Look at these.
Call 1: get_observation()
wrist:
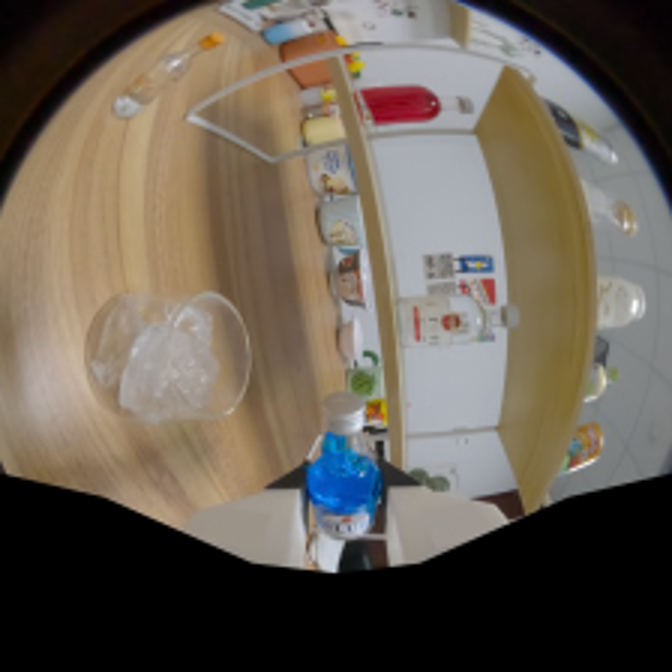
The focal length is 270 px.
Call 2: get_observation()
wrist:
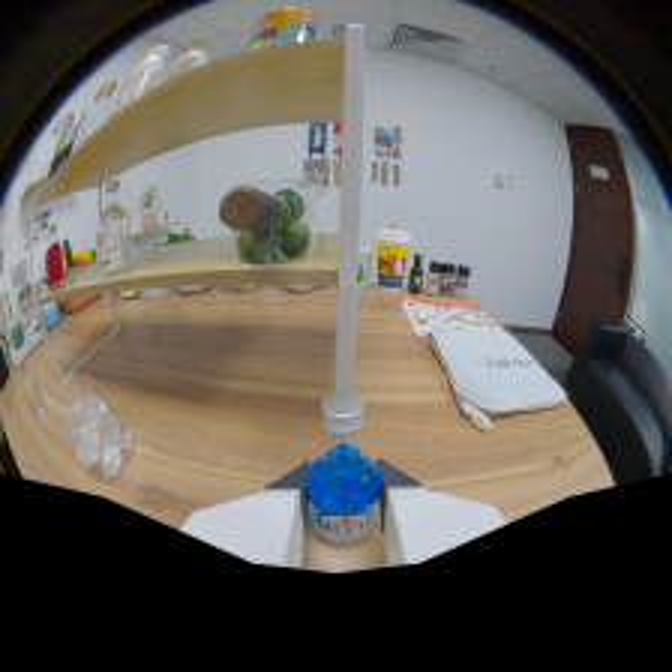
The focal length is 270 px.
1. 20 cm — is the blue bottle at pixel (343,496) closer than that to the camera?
Yes.
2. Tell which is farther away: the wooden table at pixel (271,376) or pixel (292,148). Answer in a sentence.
Pixel (292,148), it's more distant.
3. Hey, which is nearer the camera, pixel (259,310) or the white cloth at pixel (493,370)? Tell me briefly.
the white cloth at pixel (493,370)
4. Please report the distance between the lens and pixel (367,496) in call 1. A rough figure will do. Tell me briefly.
Around 10 cm.
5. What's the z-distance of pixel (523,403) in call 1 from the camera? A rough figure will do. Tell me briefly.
Estimated at 27 cm.
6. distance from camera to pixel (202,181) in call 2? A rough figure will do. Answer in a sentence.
The depth is 163 cm.
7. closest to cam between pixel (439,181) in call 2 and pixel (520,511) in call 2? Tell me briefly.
Going with pixel (520,511) in call 2.
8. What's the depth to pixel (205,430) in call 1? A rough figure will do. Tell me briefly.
Roughly 20 cm from the viewpoint.
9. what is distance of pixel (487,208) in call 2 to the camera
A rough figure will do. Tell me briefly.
167 cm, roughly.
